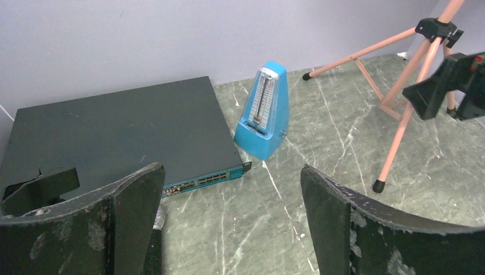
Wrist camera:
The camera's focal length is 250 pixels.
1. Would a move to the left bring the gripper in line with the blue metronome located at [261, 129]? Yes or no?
no
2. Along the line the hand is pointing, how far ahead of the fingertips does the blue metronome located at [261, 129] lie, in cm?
approx. 26 cm
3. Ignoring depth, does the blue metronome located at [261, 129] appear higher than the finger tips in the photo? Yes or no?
yes
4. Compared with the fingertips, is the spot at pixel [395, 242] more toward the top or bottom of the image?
bottom
